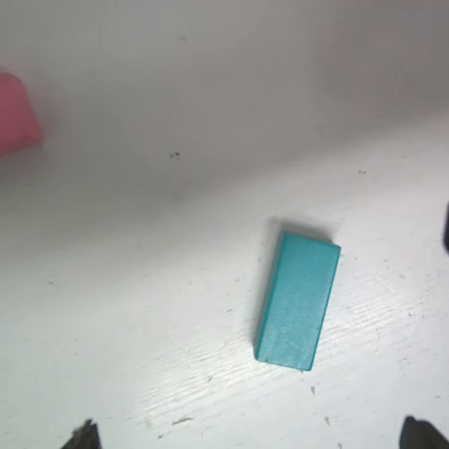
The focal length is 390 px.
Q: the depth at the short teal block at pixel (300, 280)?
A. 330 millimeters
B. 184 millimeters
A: B
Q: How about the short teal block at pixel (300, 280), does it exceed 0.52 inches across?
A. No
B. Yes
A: B
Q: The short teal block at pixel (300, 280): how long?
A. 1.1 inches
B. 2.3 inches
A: B
